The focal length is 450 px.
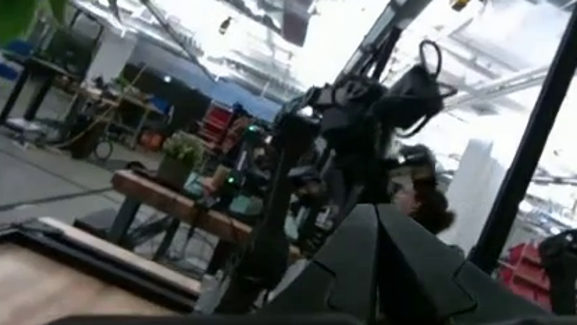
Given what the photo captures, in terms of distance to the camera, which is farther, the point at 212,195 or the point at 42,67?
the point at 42,67

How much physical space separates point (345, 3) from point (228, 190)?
3.495 metres

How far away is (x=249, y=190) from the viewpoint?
219.0cm

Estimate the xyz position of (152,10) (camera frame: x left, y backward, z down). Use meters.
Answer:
(1.681, -5.757, -1.903)

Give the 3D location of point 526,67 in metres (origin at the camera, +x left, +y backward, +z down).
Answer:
(-2.486, -4.428, -0.996)

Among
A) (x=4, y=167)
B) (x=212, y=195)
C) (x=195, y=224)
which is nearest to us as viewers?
(x=195, y=224)

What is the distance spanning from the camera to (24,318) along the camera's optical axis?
0.571 meters

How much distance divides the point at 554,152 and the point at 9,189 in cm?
557.7

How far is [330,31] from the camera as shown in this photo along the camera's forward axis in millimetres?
5498

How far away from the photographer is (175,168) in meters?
2.053

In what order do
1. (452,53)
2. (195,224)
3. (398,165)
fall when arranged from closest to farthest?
1. (398,165)
2. (195,224)
3. (452,53)

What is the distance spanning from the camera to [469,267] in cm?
7.1

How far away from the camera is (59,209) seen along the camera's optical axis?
3965mm

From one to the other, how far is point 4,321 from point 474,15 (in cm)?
437.0

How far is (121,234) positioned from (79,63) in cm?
452.1

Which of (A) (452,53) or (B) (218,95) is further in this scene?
(B) (218,95)

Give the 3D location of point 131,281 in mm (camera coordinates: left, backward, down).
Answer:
(254, -774, 194)

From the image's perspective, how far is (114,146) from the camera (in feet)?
19.195

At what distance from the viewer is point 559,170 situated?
5.043 metres

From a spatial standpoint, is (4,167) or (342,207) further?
(4,167)

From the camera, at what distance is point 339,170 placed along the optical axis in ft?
1.816

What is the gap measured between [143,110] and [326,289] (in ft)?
19.882

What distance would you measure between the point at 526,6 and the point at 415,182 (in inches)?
148.08
